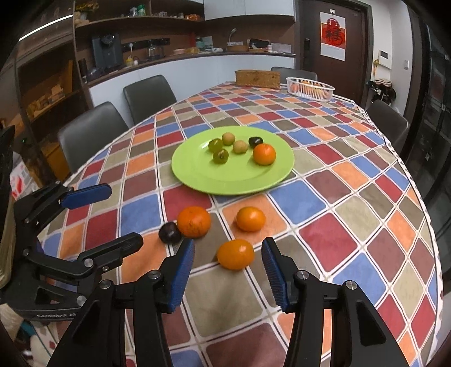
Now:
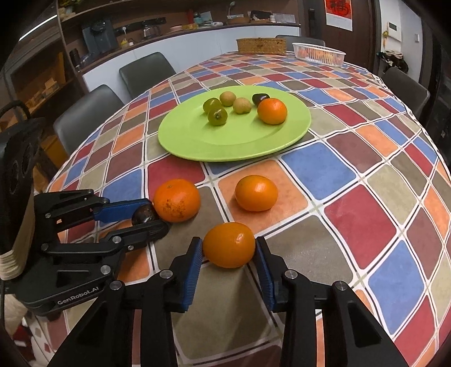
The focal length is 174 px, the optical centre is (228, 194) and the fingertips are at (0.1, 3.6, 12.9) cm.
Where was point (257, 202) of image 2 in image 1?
[251, 224]
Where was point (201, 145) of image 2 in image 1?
[208, 179]
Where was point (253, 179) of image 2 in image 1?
[248, 209]
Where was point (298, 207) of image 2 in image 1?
[279, 229]
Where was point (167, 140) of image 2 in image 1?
[180, 172]
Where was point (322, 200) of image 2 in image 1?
[298, 224]
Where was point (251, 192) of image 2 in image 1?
[247, 217]
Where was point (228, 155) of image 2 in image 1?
[230, 189]
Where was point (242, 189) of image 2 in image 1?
[241, 215]
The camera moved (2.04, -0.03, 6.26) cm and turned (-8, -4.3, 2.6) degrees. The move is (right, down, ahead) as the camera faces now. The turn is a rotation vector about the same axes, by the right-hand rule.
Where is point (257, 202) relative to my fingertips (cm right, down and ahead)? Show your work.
Match in image 1: (251, 224)
Lens distortion: small
Without the rotation = (251, 224) rotated by (8, 4.3, -2.6) degrees = (265, 198)
Disparity in x = 265 − 257 = 8 px, too small to triangulate
Depth by eye ≈ 13.4 cm
Right of the camera = (x − centre x) × depth / focal length = (257 − 228) × 13.4 / 174 = 2.2 cm
Down from the camera = (y − centre y) × depth / focal length = (202 − 194) × 13.4 / 174 = 0.6 cm
Offset = (right, down, depth) − fingertips = (2.2, 0.6, 13.4) − (0.1, 3.6, 12.9) = (2.1, -3.0, 0.5) cm
Would closing now pinch that exact spot? no
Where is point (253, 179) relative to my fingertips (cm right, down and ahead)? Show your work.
Match in image 1: (248, 209)
Lens distortion: small
Without the rotation = (248, 209) rotated by (8, 4.3, -2.6) degrees = (261, 183)
Disparity in x = 261 − 253 = 8 px, too small to triangulate
Depth by eye ≈ 13.8 cm
Right of the camera = (x − centre x) × depth / focal length = (253 − 228) × 13.8 / 174 = 2.0 cm
Down from the camera = (y − centre y) × depth / focal length = (179 − 194) × 13.8 / 174 = -1.2 cm
Offset = (right, down, depth) − fingertips = (2.0, -1.2, 13.8) − (0.1, 3.6, 12.9) = (1.9, -4.8, 0.9) cm
Would closing now pinch that exact spot? no
